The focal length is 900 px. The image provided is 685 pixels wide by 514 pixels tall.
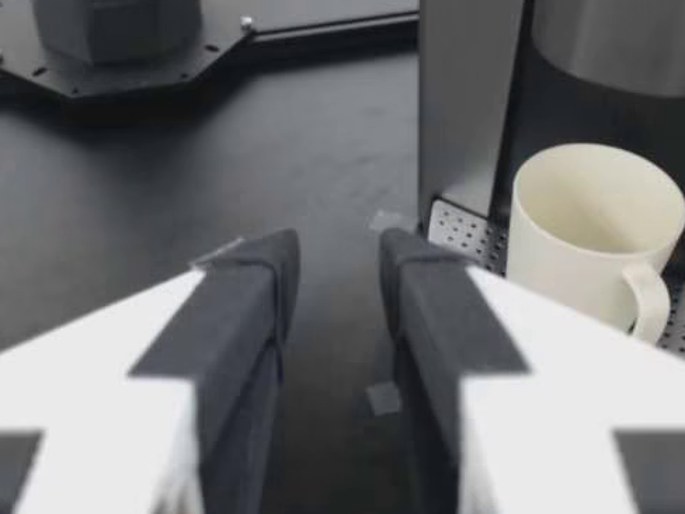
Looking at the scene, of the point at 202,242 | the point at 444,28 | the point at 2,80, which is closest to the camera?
the point at 444,28

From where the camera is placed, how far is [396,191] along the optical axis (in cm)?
59.3

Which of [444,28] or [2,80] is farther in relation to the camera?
[2,80]

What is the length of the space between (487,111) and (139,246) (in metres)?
0.233

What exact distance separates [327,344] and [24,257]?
203 millimetres

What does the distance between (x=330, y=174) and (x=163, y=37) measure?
159mm

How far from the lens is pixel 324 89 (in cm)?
67.3

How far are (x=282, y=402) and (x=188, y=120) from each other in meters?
0.257

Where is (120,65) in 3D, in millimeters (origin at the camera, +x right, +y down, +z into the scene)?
(-158, -136, 632)

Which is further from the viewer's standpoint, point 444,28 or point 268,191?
point 268,191

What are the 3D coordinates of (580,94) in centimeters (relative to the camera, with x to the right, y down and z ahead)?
(12.1, -8.2, 45.5)

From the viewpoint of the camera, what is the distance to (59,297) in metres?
0.537

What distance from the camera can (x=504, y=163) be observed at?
51.2 centimetres

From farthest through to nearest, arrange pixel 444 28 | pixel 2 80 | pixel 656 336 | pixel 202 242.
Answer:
pixel 2 80 > pixel 202 242 > pixel 444 28 > pixel 656 336

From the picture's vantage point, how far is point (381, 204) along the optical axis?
0.585 metres

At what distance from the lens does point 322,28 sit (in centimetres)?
69.7

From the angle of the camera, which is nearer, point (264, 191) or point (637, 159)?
point (637, 159)

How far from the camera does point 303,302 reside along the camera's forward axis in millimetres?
532

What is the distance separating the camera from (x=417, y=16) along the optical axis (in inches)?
27.96

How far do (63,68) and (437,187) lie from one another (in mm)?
281

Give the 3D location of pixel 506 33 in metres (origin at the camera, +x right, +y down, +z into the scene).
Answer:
(0.079, -0.109, 0.435)

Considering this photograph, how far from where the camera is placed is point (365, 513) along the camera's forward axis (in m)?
0.435

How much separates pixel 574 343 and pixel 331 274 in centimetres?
47.2
